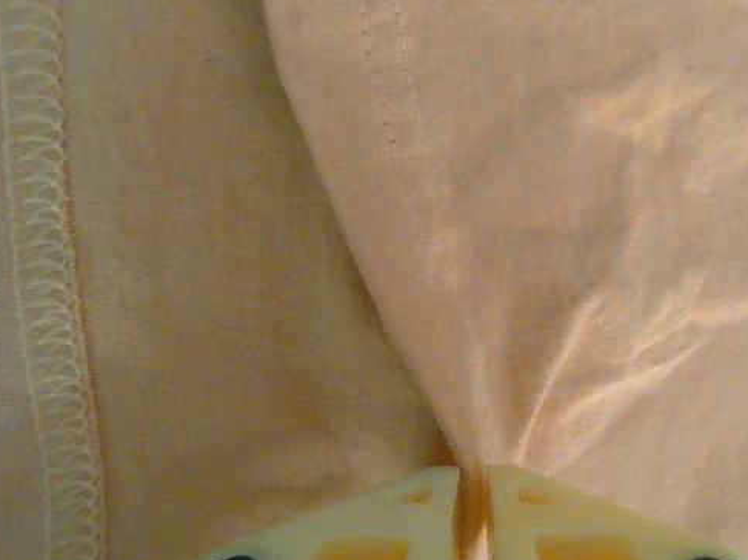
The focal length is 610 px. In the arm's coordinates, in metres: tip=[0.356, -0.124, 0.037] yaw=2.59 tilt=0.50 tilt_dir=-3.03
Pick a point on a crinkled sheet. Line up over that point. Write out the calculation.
Crinkled sheet: pixel (630, 143)
Spot straight below the gripper: (431, 449)
Offset right in the picture: about 0.042 m
Offset up in the picture: about 0.055 m
Picture right, in the arm's axes = (cos(yaw), sin(yaw)) = (cos(2.59), sin(2.59)) = (-0.852, 0.524)
Picture up, in the arm's axes = (-sin(yaw), cos(yaw)) = (-0.524, -0.852)
Move = offset right * picture right + offset up * picture up = 0.042 * (-0.852, 0.524) + 0.055 * (-0.524, -0.852) = (-0.065, -0.025) m
Goal = tip + move = (0.356, -0.124) + (-0.065, -0.025) = (0.291, -0.149) m
Distance to move = sqrt((-0.065)^2 + (-0.025)^2) = 0.070 m
Lined up before the move (within 0.02 m)? 0.070 >= 0.02, so no
